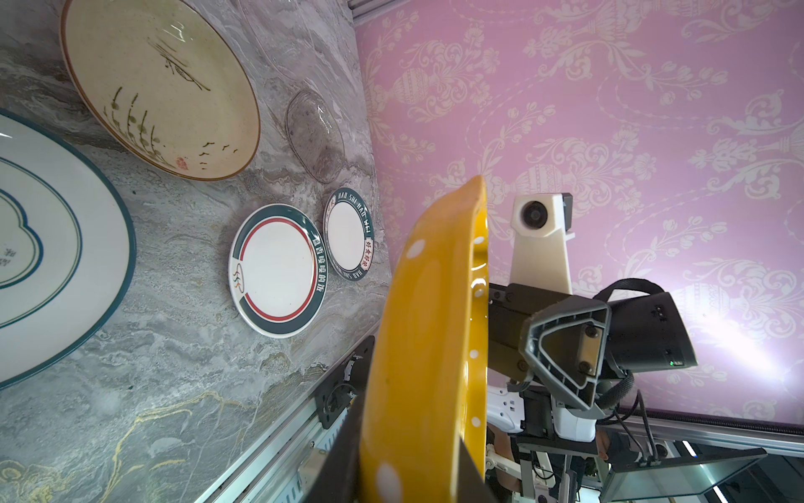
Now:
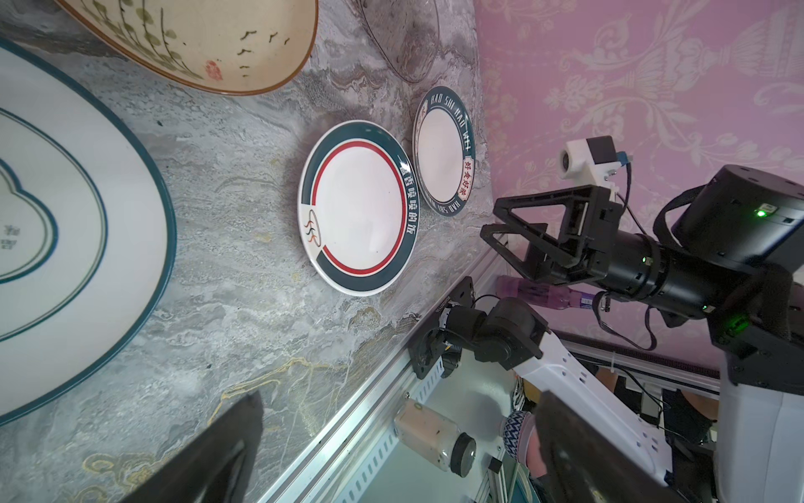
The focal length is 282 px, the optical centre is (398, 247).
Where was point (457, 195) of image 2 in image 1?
[360, 266]
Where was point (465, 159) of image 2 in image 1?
[366, 239]
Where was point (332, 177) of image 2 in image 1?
[257, 242]
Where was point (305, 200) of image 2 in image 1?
[236, 255]
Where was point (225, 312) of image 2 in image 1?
[154, 340]
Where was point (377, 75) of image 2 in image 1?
[298, 176]
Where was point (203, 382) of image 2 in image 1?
[122, 402]
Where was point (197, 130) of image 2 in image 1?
[160, 199]
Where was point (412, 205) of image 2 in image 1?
[322, 269]
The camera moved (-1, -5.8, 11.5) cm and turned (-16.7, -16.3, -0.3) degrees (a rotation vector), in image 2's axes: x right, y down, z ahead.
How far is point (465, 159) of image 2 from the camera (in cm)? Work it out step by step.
Same point in image 1: (366, 239)
Lens distortion: small
With the camera's turn undone = (366, 239) rotated by (16.7, 16.3, 0.3) degrees = (448, 153)
Shift in x = 448 - 465 = -17 px
Pixels from centre = 448 - 398 = 50 px
Depth = (focal length * move right - pixels from centre * move ahead) / shift = (282 * (-1) - 50 * 11.5) / (-17) = (-282 - 575) / (-17) = -857 / (-17) = 50.4 cm
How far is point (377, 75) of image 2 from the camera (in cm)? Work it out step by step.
Same point in image 1: (298, 176)
Lens distortion: small, but non-square pixels can throw off triangulation
Depth by eye ≈ 34.0 cm
